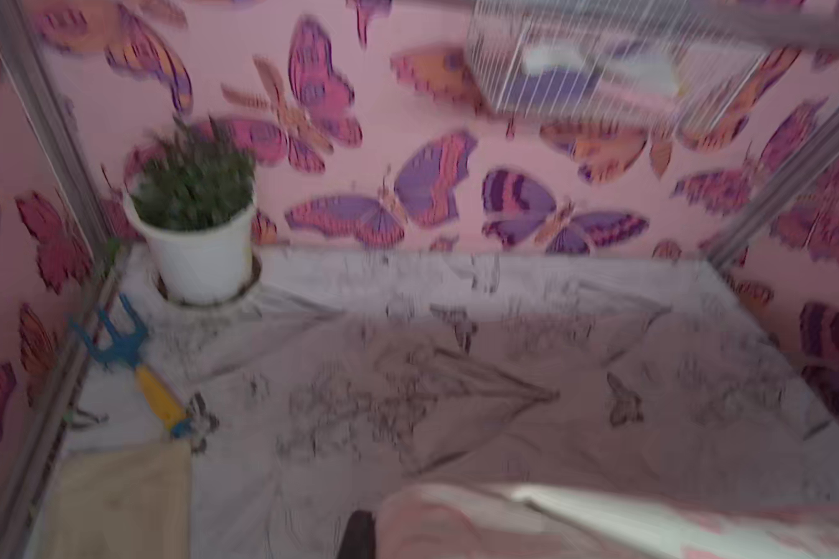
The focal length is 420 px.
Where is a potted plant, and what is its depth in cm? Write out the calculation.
Location: (192, 202)
Endpoints: (124, 207), (253, 214)
Size in pixels = √((253 - 124)² + (214 - 207)²) = 129 px
Actual size ≈ 15.7 cm
Depth = focal length · actual size / size in pixels = 420 · 15.7 / 129 = 51.1 cm
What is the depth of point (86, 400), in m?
0.51
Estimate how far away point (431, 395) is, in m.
0.58
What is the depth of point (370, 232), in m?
0.75
